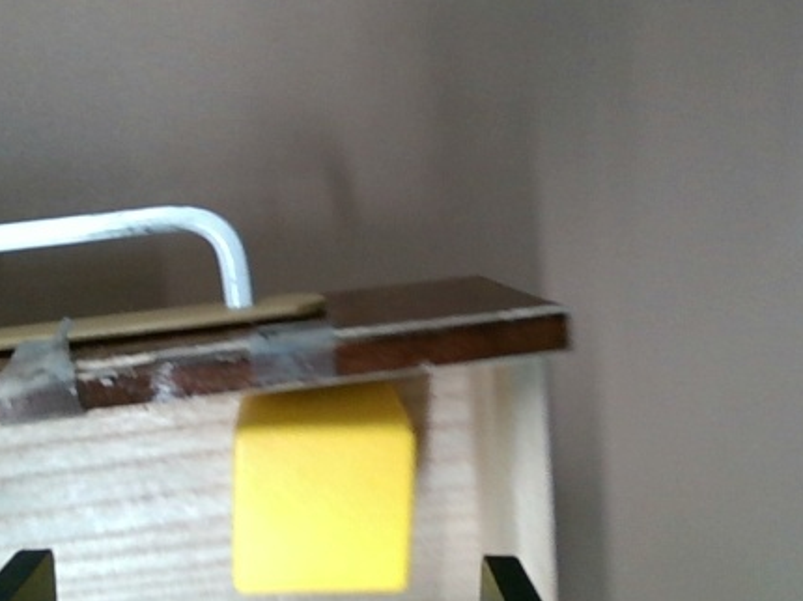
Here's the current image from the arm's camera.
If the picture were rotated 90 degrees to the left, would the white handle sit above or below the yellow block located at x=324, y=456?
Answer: below
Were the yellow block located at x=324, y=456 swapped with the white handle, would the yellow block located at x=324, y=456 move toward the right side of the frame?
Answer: no
